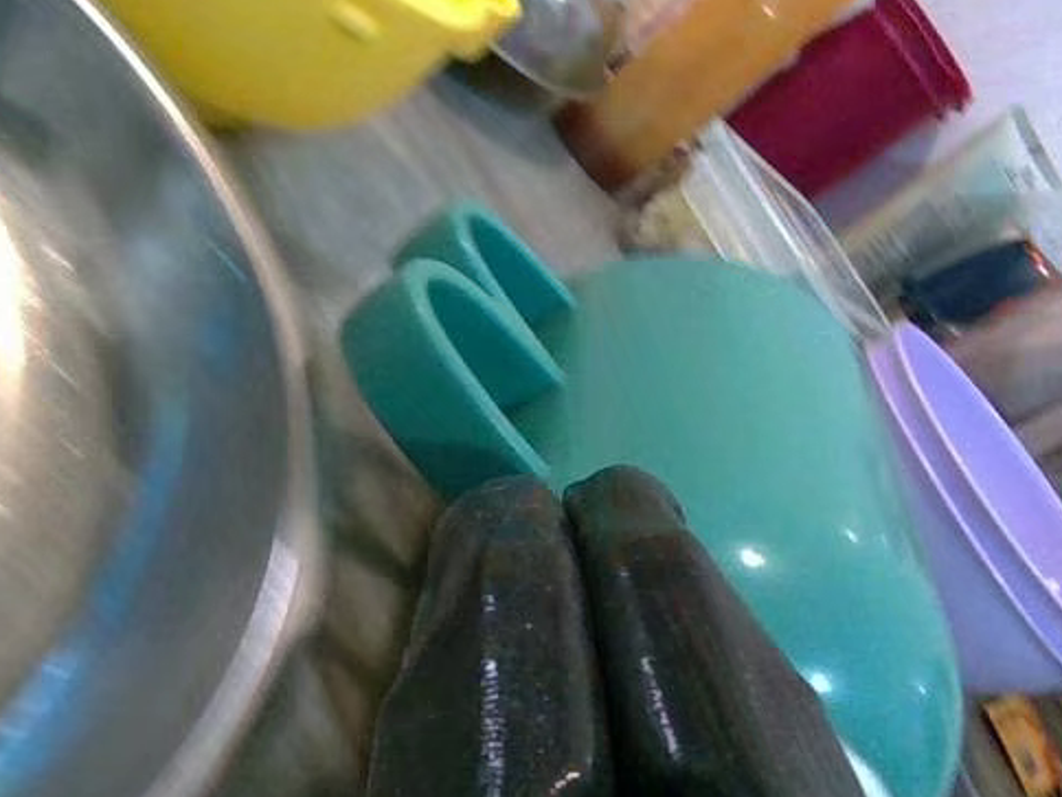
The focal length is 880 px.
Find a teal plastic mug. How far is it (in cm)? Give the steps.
Location: (705, 374)
Edge pixels: (420, 234), (950, 640)
Apparent span = sqrt((950 - 420)^2 + (640 - 234)^2) = 668 px
Actual span ≈ 10.5 cm
Depth = focal length * actual span / apparent span = 880 * 10.5 / 668 = 13.8 cm
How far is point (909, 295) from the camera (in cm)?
52.7
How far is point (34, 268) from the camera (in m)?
0.135
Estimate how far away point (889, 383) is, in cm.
30.1
